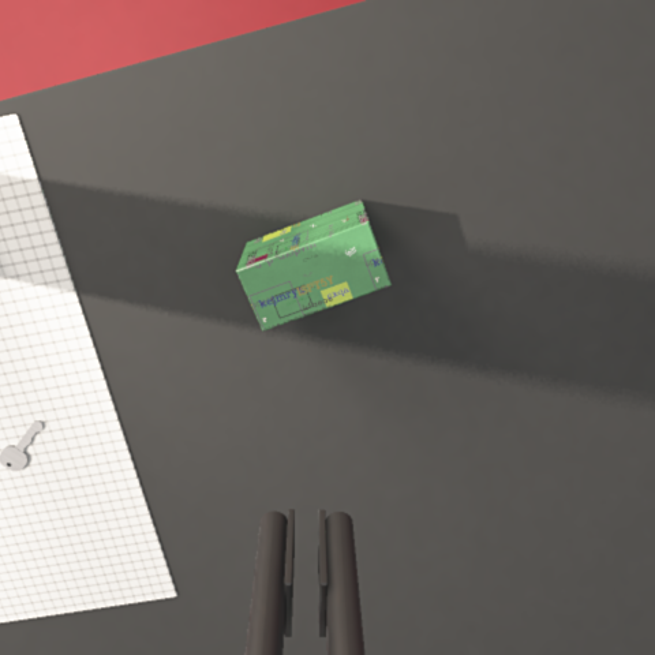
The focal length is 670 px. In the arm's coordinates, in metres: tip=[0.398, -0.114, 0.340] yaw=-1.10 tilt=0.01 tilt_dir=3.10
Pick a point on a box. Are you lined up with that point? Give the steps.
Box: at (311, 266)
Going straight down, the gripper lands at: (311, 269)
Gap right in the image: about 0.000 m
Gap up in the image: about 0.001 m
Image right, in the arm's axes = (cos(yaw), sin(yaw)) = (cos(-1.10), sin(-1.10)) = (0.454, -0.891)
Image up, in the arm's axes = (-sin(yaw), cos(yaw)) = (0.891, 0.454)
Move = gap right * image right + gap up * image up = 0.000 * (0.454, -0.891) + 0.001 * (0.891, 0.454) = (0.001, 0.000) m
Target = tip + move = (0.398, -0.114) + (0.001, 0.000) = (0.399, -0.114) m
Distance to move = sqrt(0.001^2 + 0.000^2) = 0.001 m
Lined up (within 0.02 m)? 0.001 < 0.02, so yes
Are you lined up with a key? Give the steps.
Key: at (18, 450)
Going straight down, the gripper lands at: (311, 269)
Gap right in the image: about -0.228 m
Gap up in the image: about -0.169 m
Image right, in the arm's axes = (cos(yaw), sin(yaw)) = (cos(-1.10), sin(-1.10)) = (0.454, -0.891)
Image up, in the arm's axes = (-sin(yaw), cos(yaw)) = (0.891, 0.454)
Move = gap right * image right + gap up * image up = -0.228 * (0.454, -0.891) + (-0.169) * (0.891, 0.454) = (-0.254, 0.126) m
Target = tip + move = (0.398, -0.114) + (-0.254, 0.126) = (0.144, 0.012) m
Distance to move = sqrt((-0.254)^2 + 0.126^2) = 0.284 m
Lined up (within 0.02 m)? 0.284 >= 0.02, so no
